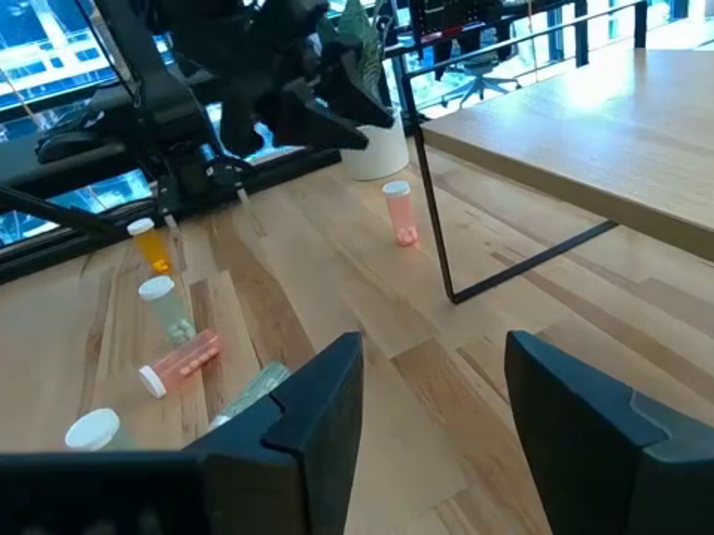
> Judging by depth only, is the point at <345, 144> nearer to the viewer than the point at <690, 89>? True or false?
false
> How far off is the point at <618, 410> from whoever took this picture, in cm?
6.5 cm
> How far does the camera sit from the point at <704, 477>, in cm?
4.5 cm
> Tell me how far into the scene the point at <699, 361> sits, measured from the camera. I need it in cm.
27.3 cm
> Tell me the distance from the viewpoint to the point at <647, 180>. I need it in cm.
18.0 cm
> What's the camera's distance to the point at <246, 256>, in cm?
56.1 cm
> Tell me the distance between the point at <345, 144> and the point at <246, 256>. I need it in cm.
19.5 cm
